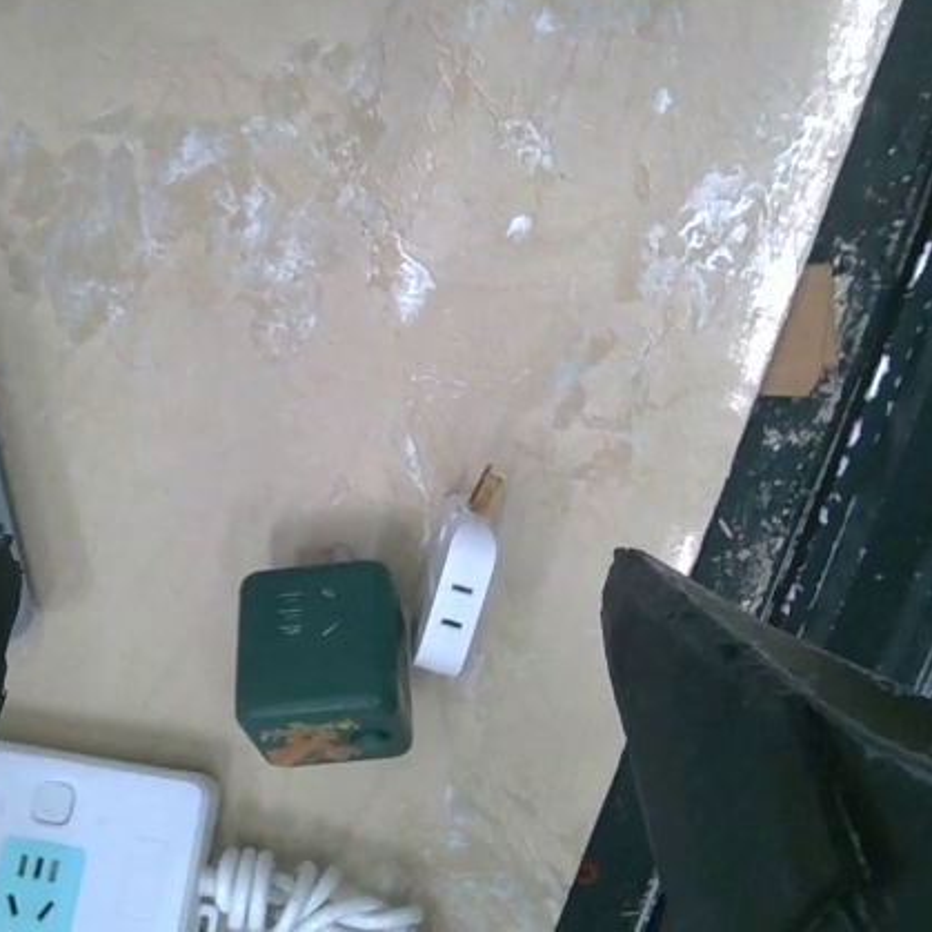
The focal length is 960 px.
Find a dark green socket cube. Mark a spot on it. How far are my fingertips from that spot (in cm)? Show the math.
Where the fingertips would meet: pixel (310, 563), depth ≈ 14.8 cm
Dark green socket cube: pixel (323, 697), depth ≈ 32.0 cm
Forward = object depth - fingertip depth = 32.0 - 14.8 = 17.2 cm
Right of the fingertips ≈ -0.5 cm
Down from the fingertips ≈ 7.3 cm
Distance = sqrt(forward^2 + right^2 + down^2) = sqrt(17.2^2 + (-0.5)^2 + 7.3^2) = 18.7 cm
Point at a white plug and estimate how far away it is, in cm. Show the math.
Position in the image: (461, 563)
Edge pixels: (440, 672), (477, 486)
Span in pixels = sqrt((477 - 440)^2 + (672 - 486)^2) = 190 px
Actual span ≈ 6.8 cm
Distance from the camera = focal length * actual span / span in pixels = 960 * 6.8 / 190 = 34.4 cm
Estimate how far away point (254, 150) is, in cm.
37.6
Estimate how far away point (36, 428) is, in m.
0.397
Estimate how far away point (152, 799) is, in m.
0.378
